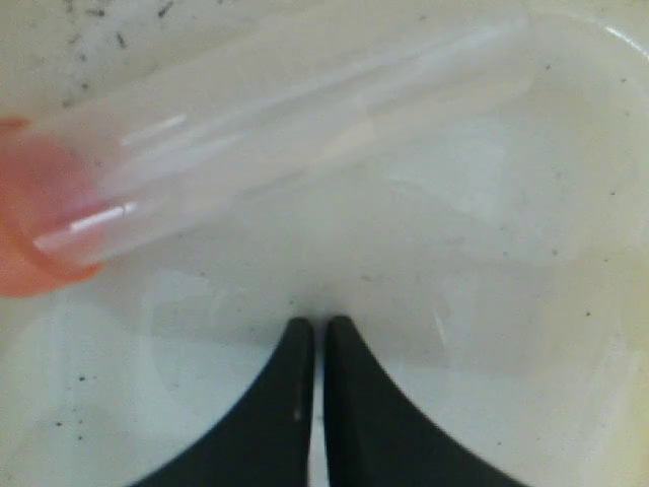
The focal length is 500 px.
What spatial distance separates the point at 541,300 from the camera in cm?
11.7

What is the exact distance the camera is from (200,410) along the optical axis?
124 millimetres

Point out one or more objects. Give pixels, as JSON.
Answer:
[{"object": "clear tube", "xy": [295, 133]}, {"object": "orange-red cap", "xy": [30, 217]}]

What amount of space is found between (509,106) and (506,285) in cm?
4.0

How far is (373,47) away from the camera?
0.100m

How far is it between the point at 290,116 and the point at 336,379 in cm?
5.2

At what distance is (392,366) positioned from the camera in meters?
0.121

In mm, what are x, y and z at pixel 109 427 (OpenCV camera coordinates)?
(-53, 51, 125)

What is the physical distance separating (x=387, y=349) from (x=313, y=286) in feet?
0.079

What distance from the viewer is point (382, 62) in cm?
10.1

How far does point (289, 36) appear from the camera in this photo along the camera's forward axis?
100 millimetres

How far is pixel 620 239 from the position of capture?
0.112 meters

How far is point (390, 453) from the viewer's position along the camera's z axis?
2.60 inches

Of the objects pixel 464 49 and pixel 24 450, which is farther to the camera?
pixel 24 450

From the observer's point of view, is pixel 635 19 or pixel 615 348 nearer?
pixel 635 19

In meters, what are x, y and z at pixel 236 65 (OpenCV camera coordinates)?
(-0.017, -0.031, 0.101)
